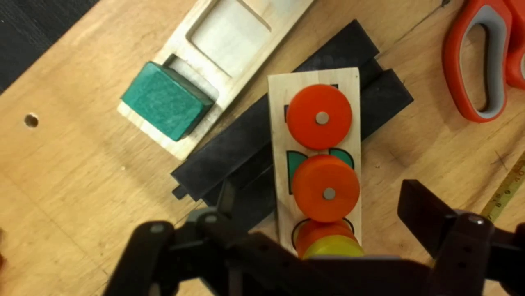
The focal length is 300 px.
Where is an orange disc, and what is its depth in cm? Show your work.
Position in the image: (320, 110)
Endpoints: (286, 117), (351, 117)
Apparent span = 351 - 286 = 65 px
Physical span ≈ 3.6 cm
Distance from the camera = focal length · physical span / apparent span = 300 · 3.6 / 65 = 16.6 cm
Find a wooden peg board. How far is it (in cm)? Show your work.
Position in the image: (230, 32)
Endpoints: (178, 25), (247, 81)
Apparent span = √((247 - 178)² + (81 - 25)²) = 89 px
Physical span ≈ 5.4 cm
Distance from the camera = focal length · physical span / apparent span = 300 · 5.4 / 89 = 18.2 cm
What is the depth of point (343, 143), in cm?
18.2
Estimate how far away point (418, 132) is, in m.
0.21
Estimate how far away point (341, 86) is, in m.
0.18
